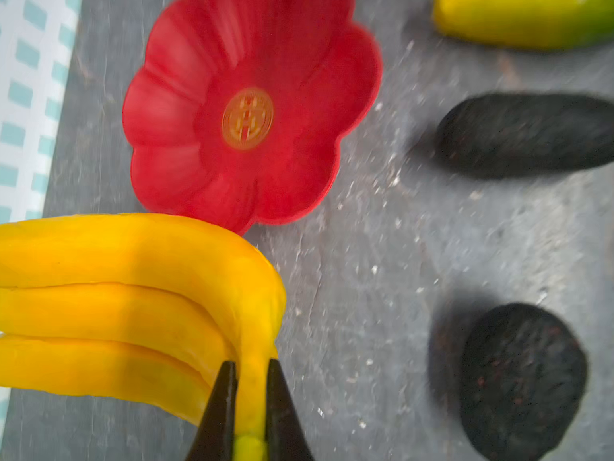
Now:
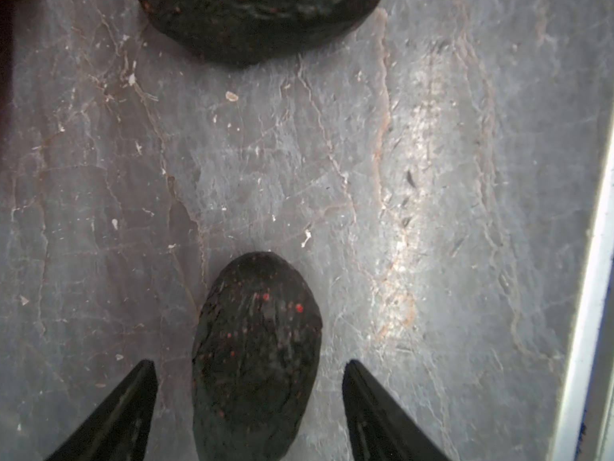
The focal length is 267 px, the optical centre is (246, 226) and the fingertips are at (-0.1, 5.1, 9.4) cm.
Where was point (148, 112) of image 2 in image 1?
[407, 201]
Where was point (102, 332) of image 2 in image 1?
[357, 342]
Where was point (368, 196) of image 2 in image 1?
[601, 273]
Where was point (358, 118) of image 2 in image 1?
[590, 216]
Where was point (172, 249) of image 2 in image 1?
[420, 292]
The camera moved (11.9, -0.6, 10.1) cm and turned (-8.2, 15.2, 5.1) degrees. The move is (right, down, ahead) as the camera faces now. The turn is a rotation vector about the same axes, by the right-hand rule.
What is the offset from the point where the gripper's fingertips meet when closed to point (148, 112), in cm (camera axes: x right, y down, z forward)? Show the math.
Match in image 1: (407, 201)
Lens distortion: small
With the camera's turn undone = (407, 201) rotated by (8.2, -15.2, -5.1) degrees = (321, 156)
Disparity in x = 321 − 148 = 173 px
Pixels from centre = 321 − 246 = 75 px
Depth = (focal length × move right − pixels from centre × move ahead) ÷ disparity = (267 × 11.9 − 75 × 10.1) ÷ 173 = (3177.3 − 757.5) ÷ 173 = 2419.8 ÷ 173 = 14.0 cm
Right of the camera ≈ -5.1 cm
Down from the camera ≈ -5.6 cm
Offset = (right, down, depth) − fingertips = (-5.1, -5.6, 14.0) − (-0.1, 5.1, 9.4) = (-5.0, -10.7, 4.6) cm
Is that point where the fingertips would close? no
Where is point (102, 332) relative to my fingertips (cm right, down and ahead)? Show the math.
Match in image 1: (357, 342)
Lens distortion: small
With the camera's turn undone = (357, 342) rotated by (8.2, -15.2, -5.1) degrees = (284, 286)
Disparity in x = 284 − 102 = 182 px
Pixels from centre = 284 − 246 = 38 px
Depth = (focal length × move right − pixels from centre × move ahead) ÷ disparity = (267 × 11.9 − 38 × 10.1) ÷ 182 = (3177.3 − 383.8) ÷ 182 = 2793.5 ÷ 182 = 15.3 cm
Right of the camera ≈ -8.3 cm
Down from the camera ≈ 5.7 cm
Offset = (right, down, depth) − fingertips = (-8.3, 5.7, 15.3) − (-0.1, 5.1, 9.4) = (-8.2, 0.6, 5.9) cm
Is that point where the fingertips would close? no
